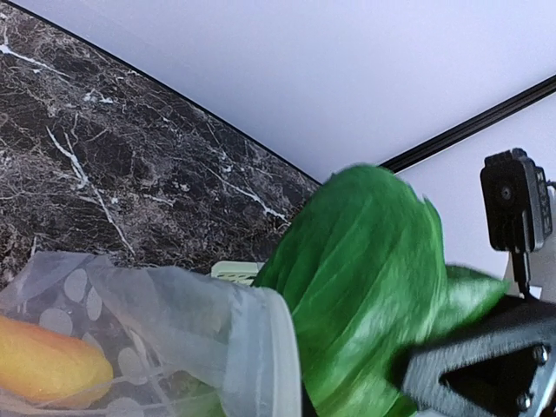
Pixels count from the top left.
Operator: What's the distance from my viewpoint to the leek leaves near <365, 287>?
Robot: 9.4 cm.
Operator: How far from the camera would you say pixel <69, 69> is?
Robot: 29.1 cm.
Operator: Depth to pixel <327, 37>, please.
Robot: 42.5 cm.
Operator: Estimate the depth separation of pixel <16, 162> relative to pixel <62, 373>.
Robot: 7.0 cm.
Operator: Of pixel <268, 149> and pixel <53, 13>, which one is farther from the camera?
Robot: Pixel <268, 149>.
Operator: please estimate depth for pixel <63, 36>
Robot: 29.3 cm.
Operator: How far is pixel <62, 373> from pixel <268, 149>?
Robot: 57.8 cm.
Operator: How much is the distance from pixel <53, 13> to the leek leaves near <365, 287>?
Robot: 50.4 cm.
